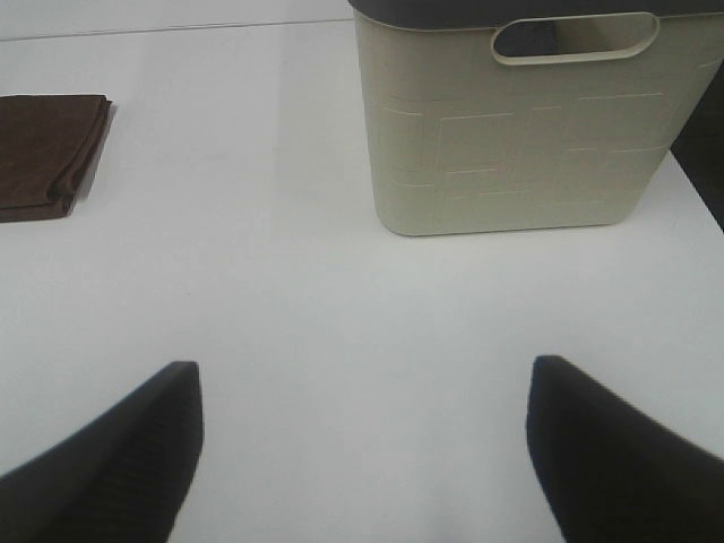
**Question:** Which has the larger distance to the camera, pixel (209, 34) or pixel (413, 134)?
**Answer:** pixel (209, 34)

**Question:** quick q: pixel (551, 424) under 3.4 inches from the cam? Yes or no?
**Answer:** no

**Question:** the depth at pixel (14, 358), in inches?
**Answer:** about 15.9 inches

